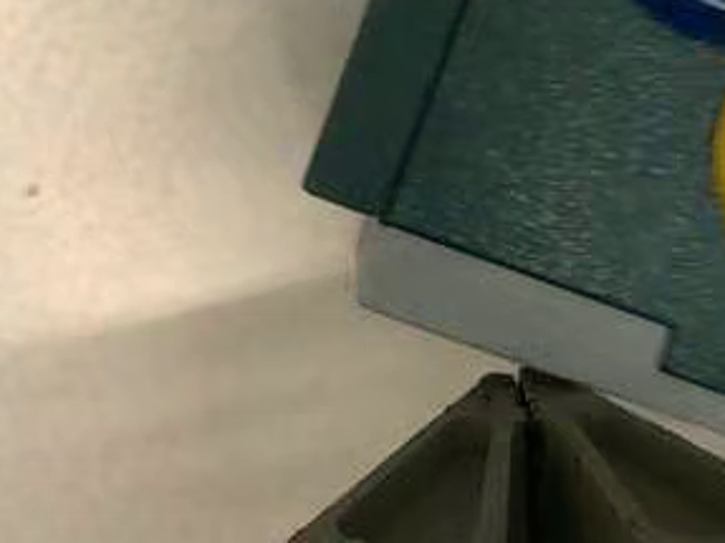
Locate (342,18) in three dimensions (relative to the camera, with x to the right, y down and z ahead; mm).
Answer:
(-4, -49, 209)

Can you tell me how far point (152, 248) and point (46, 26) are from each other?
4.6 cm

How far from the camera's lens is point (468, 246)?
132mm

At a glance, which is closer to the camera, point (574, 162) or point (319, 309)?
point (574, 162)

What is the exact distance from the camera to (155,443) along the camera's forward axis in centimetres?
21.7

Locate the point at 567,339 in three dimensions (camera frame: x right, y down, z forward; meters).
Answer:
(0.025, 0.008, 0.134)

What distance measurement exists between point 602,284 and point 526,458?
0.025m

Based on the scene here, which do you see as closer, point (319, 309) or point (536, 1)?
point (536, 1)

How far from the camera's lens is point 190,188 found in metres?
0.212

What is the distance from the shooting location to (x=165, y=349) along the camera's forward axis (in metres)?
0.215

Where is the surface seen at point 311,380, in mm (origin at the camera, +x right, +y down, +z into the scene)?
(-9, 21, 216)

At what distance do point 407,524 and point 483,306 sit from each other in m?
0.044

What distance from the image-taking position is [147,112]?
210 mm

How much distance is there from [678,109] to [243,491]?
0.124 meters

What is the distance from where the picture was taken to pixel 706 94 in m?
0.130

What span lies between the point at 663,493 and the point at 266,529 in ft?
0.438

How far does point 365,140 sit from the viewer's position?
13.1 centimetres

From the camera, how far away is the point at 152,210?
8.35 inches

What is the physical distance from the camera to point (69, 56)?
0.209 metres

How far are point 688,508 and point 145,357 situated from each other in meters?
0.139
